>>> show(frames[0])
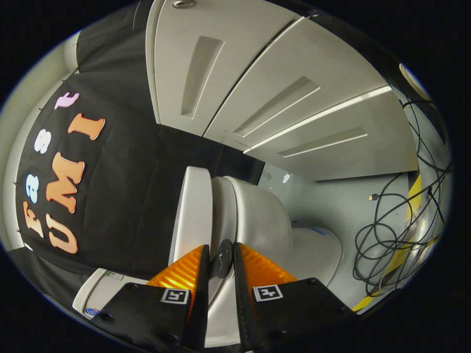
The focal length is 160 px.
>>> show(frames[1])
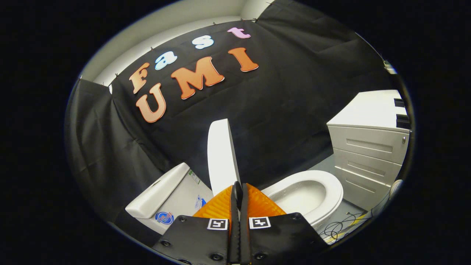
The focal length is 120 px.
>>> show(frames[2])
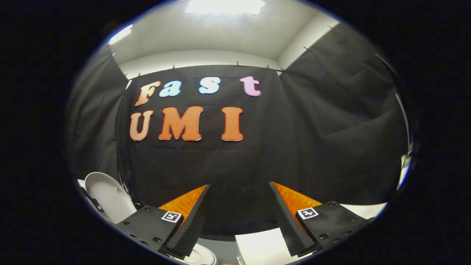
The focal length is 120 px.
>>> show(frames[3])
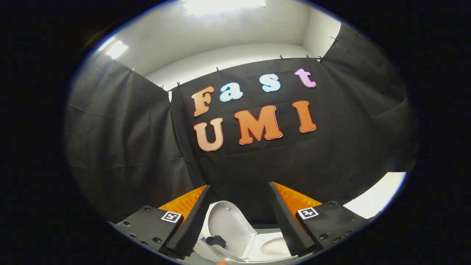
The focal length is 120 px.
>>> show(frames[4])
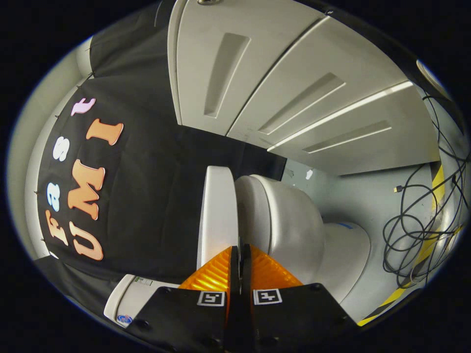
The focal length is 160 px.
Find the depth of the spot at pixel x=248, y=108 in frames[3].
109.0 cm
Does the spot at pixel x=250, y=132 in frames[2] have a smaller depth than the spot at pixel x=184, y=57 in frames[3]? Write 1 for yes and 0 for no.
1
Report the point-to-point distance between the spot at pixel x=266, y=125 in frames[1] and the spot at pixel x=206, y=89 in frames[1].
60.0 cm
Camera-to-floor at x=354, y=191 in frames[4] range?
44.2 cm
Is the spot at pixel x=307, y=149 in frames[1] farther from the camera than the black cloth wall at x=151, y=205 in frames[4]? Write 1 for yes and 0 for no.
1
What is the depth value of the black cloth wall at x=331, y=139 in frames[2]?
72.3 cm
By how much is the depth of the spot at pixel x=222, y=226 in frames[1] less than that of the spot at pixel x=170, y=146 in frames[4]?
87.1 cm
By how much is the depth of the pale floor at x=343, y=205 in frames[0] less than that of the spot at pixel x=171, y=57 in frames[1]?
31.8 cm
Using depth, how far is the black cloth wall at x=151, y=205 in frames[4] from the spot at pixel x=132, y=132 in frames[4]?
56.6 cm
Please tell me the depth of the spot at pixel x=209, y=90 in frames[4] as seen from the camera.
23.6 cm
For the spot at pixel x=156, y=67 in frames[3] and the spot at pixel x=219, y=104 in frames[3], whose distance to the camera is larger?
the spot at pixel x=156, y=67 in frames[3]
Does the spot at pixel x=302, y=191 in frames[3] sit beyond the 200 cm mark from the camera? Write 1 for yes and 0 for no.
0
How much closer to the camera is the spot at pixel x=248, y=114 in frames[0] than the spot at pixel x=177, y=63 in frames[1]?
50.5 cm
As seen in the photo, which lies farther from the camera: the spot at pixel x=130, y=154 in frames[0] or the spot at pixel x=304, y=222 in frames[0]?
the spot at pixel x=130, y=154 in frames[0]
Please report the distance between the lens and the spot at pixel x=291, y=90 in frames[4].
18.5 cm
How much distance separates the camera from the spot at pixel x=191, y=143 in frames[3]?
118.5 cm
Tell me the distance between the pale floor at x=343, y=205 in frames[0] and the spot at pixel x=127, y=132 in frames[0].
118.3 cm
